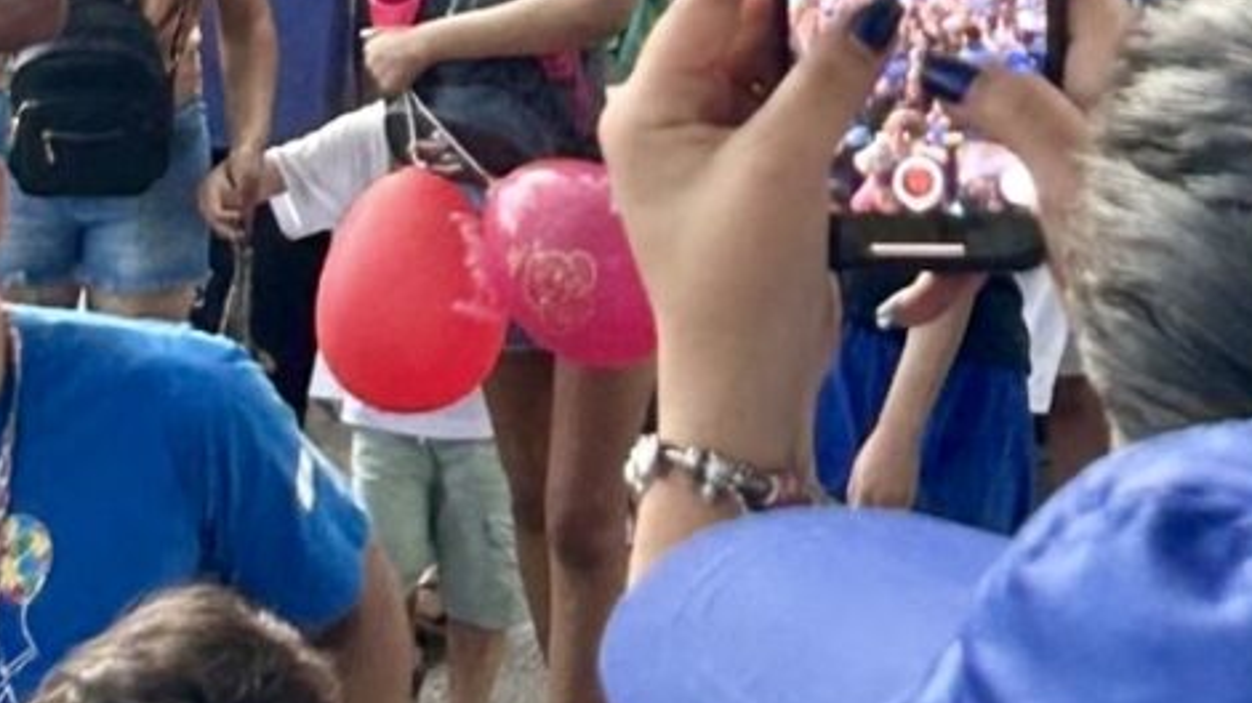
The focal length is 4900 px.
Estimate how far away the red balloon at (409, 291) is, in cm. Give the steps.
Endpoints: (409, 166), (409, 416)
Physical span ≈ 30.2 cm
Span in pixels = 416 − 166 = 250 px
Distance from the camera = focal length × physical span ÷ span in pixels = 4900 × 30.2 ÷ 250 = 591.9 cm
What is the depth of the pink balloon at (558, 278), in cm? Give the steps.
Endpoints: (529, 164), (597, 372)
Physical span ≈ 25.8 cm
Span in pixels = √((597 − 529)² + (372 − 164)²) = 219 px
Distance from the camera = focal length × physical span ÷ span in pixels = 4900 × 25.8 ÷ 219 = 577.3 cm
